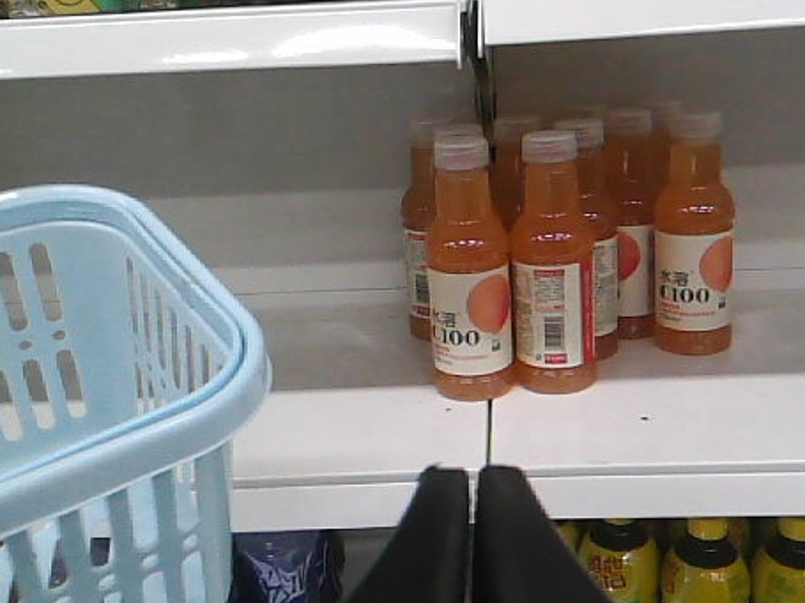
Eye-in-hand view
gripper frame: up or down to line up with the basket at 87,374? Down.
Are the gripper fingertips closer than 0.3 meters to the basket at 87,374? No.
